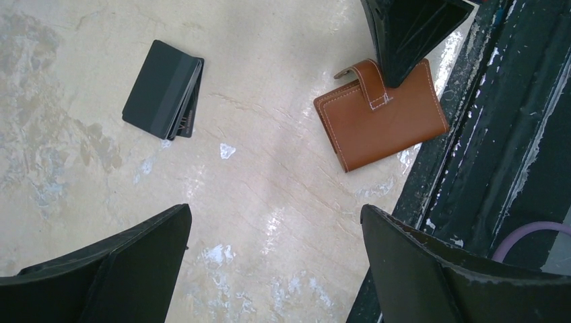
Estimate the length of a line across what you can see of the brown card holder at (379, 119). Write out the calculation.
True size ≈ 10.5 cm
Opposite edges: (325, 128), (433, 85)
Size in the image = √((433 - 325)² + (128 - 85)²) = 116 px
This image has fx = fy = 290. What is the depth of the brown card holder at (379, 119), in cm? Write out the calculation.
Distance = focal length × true size / size in the image = 290 × 10.5 / 116 = 26.2 cm
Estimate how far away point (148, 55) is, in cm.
29.6
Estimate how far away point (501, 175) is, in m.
0.269
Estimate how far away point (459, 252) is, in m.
0.088
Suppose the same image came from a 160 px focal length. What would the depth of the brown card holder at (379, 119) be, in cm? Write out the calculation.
Distance = focal length × true size / size in the image = 160 × 10.5 / 116 = 14.5 cm
